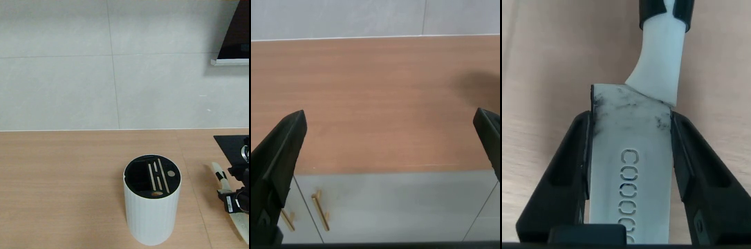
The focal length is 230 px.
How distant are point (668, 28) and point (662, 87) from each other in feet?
0.107

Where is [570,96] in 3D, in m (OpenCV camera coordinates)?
(-0.040, -0.020, 0.155)

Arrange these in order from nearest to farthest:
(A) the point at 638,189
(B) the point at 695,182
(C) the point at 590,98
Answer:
1. (B) the point at 695,182
2. (A) the point at 638,189
3. (C) the point at 590,98

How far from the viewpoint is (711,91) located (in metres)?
0.161

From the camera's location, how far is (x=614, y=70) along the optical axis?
16.0 cm

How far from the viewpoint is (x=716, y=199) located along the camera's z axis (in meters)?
0.077

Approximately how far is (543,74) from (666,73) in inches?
3.43

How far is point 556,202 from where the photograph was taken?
0.240 feet

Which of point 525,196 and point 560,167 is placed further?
point 525,196

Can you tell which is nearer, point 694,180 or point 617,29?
point 694,180

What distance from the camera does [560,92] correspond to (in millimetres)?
156

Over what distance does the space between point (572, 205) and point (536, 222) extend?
1.2 cm

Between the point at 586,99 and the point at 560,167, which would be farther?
the point at 586,99

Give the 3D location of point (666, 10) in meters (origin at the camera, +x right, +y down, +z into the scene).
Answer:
(0.022, -0.062, 0.124)

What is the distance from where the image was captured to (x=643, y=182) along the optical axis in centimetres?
12.1

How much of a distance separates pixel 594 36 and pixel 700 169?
0.398 ft

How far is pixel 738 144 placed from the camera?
158mm

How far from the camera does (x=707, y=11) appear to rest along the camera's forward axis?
0.557ft

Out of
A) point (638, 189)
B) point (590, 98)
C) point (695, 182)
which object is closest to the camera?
point (695, 182)

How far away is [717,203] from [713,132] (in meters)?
0.089

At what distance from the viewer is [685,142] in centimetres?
10.5

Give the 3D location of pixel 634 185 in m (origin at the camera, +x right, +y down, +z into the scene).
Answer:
(0.004, 0.033, 0.121)
